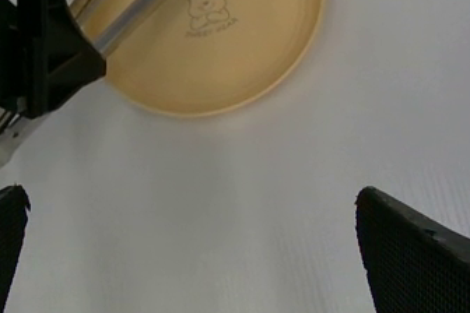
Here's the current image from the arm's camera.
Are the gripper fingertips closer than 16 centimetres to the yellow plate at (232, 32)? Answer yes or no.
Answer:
No
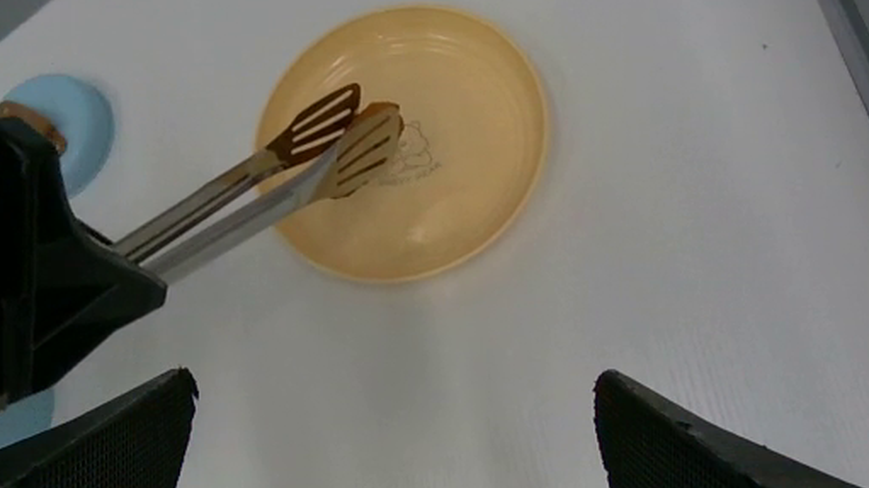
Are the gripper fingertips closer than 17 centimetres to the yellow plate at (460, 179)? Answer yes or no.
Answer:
No
